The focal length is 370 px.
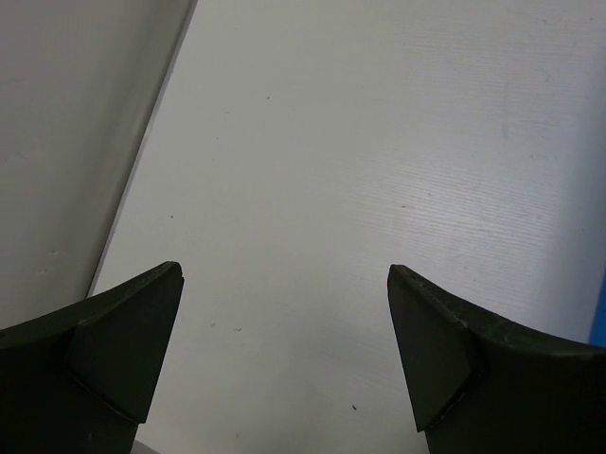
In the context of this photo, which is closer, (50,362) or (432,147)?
(50,362)

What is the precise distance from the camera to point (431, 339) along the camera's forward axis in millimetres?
101

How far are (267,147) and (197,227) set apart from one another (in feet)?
0.372

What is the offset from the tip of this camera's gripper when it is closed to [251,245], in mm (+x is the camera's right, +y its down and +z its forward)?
(-39, -2, 226)

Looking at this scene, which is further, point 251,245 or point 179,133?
point 179,133

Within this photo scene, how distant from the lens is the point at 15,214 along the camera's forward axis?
373 millimetres

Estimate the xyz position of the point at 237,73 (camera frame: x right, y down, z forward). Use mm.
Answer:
(-67, -179, 422)

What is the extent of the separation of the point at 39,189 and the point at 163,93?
6.94 inches

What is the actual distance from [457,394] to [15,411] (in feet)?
0.290

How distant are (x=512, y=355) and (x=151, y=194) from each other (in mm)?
418

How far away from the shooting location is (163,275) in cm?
13.2

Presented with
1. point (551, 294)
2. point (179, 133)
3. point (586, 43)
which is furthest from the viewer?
point (179, 133)

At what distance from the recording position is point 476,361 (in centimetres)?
7.5

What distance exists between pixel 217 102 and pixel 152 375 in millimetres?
358

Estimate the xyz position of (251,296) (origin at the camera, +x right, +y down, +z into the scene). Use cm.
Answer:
(-4.4, 6.5, 36.5)

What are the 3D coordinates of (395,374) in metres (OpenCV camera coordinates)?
(0.085, 0.122, 0.315)

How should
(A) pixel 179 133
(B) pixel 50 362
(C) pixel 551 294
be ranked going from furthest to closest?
(A) pixel 179 133, (C) pixel 551 294, (B) pixel 50 362

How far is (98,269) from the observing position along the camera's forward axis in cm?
44.3

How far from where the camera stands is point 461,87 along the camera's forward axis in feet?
1.140

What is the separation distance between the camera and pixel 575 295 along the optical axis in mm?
291

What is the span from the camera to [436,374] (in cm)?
9.7

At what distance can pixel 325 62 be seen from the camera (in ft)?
1.287

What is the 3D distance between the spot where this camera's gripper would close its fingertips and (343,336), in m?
0.205

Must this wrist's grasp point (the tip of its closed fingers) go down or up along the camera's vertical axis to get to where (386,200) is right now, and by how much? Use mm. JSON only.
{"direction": "up", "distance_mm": 45}

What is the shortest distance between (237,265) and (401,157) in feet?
0.629

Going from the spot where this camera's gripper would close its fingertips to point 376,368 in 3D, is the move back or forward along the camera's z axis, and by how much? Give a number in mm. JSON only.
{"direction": "forward", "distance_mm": 171}

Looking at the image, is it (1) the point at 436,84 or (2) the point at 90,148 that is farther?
(2) the point at 90,148
